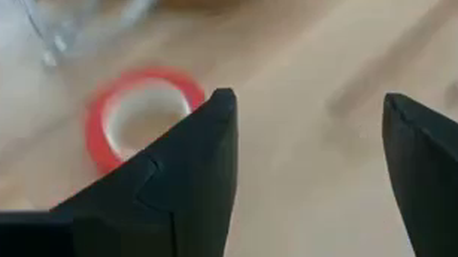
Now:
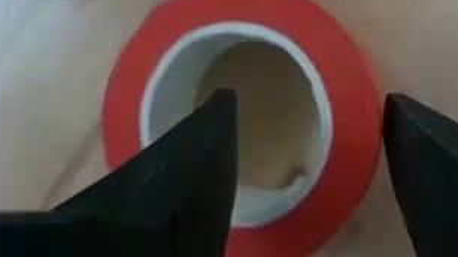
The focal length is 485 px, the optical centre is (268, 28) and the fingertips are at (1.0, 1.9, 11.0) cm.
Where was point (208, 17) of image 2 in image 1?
[145, 81]
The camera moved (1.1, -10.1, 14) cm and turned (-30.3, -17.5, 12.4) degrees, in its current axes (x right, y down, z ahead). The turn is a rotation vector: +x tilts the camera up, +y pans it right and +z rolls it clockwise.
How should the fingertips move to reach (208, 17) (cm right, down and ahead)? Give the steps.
Same point in image 1: (145, 81)
Lens distortion: small
Corrected for the turn = (145, 81) rotated by (30.3, 17.5, -12.4) degrees = (280, -175)
Shift in y = -175 - 17 = -192 px
Pixels from centre = -175 - 28 = -203 px
Depth = (focal length * move down - pixels from centre * move ahead) / shift = (485 * (-10.1) - (-203) * 14) / (-192) = (-4898.5 - (-2842)) / (-192) = -2056.5 / (-192) = 10.7 cm
Right of the camera = (x - centre x) * depth / focal length = (208 - 268) * 10.7 / 485 = -1.3 cm
Down from the camera = (y - centre y) * depth / focal length = (17 - 28) * 10.7 / 485 = -0.2 cm
Offset = (right, down, depth) - fingertips = (-1.3, -0.2, 10.7) - (1.0, 1.9, 11.0) = (-2.3, -2.1, -0.3) cm
Between the fingers? no
